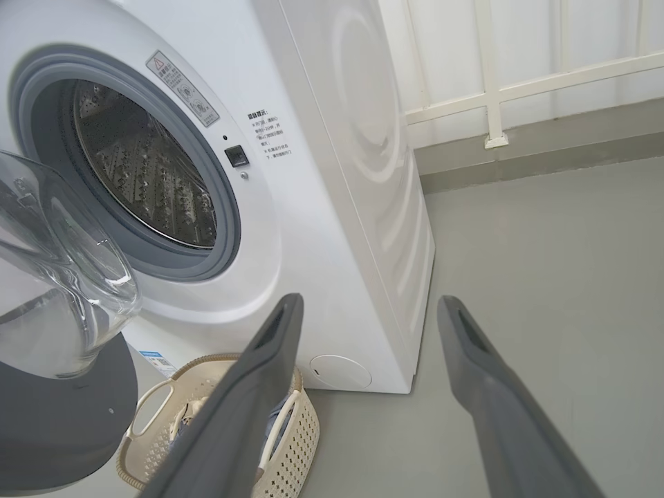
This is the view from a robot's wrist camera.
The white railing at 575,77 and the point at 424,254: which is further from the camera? The white railing at 575,77
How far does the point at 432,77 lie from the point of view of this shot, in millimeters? Approx. 1019 millimeters
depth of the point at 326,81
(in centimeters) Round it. Approx. 37 centimeters
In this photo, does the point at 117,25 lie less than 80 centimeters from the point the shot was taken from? Yes
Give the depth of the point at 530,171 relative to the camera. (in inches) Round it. Approx. 37 inches
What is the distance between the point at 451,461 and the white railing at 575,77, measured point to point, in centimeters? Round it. Approx. 102 centimeters
